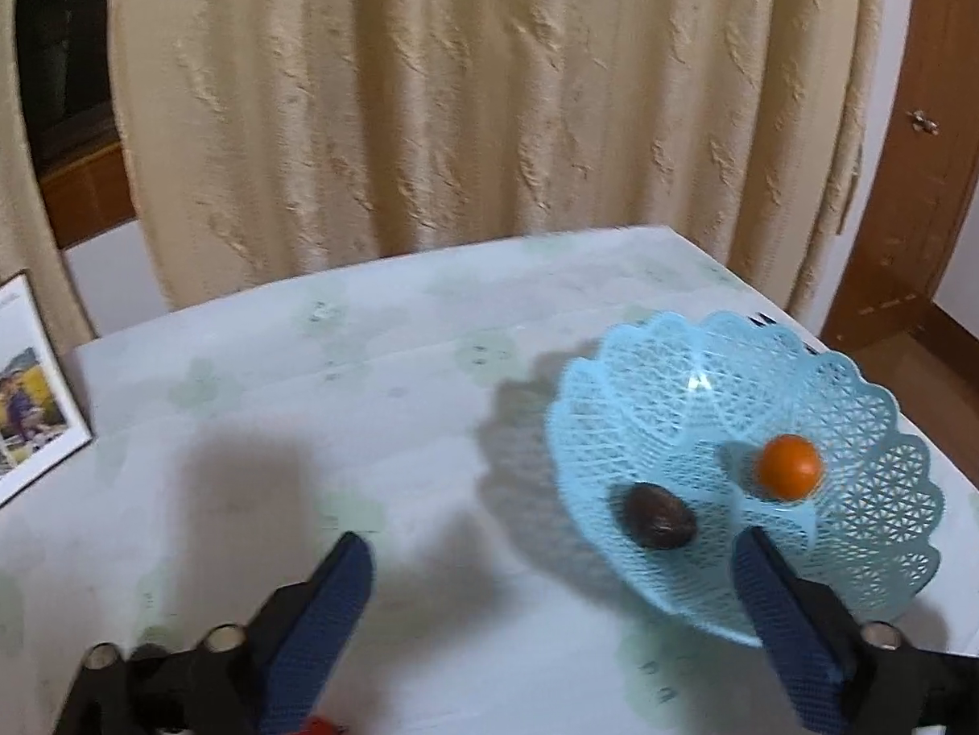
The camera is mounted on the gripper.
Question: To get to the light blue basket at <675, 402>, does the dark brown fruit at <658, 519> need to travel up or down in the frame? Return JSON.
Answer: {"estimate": "up"}

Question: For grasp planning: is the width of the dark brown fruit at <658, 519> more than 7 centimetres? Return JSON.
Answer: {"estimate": false}

